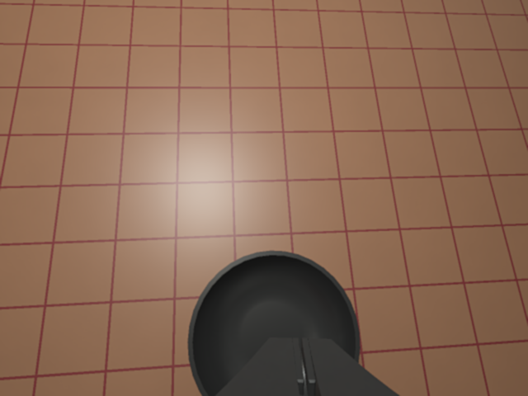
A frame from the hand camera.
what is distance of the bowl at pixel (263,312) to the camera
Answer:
The bowl at pixel (263,312) sits about 9.4 in away.
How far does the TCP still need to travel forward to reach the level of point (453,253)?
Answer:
About 6.3 in along the axis.
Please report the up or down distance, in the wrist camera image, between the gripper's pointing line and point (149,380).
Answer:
Looks like 3.5 in down.
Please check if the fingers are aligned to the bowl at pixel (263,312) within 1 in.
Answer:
No.
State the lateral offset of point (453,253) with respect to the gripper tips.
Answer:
Roughly 5.3 in to the right.
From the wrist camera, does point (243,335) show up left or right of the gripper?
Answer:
It's left for point (243,335).
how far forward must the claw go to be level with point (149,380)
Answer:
3.9 in forward.
